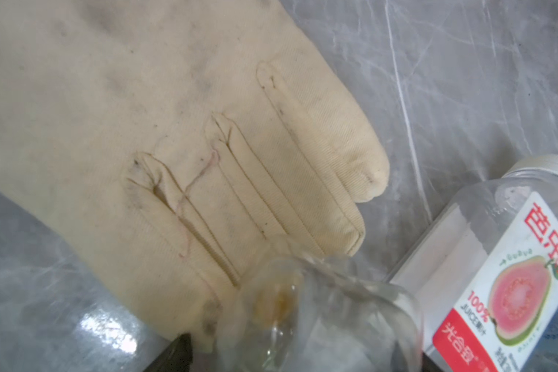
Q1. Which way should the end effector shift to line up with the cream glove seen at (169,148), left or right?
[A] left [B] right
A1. A

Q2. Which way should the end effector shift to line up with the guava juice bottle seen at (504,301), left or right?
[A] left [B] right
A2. B

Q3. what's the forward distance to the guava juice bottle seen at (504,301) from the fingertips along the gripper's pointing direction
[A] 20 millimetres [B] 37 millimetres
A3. A

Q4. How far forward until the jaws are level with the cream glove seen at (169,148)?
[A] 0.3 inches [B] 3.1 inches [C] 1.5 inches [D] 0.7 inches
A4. C

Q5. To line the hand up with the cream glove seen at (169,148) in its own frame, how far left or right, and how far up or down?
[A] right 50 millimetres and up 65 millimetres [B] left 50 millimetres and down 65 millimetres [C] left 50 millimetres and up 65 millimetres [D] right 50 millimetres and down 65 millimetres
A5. C

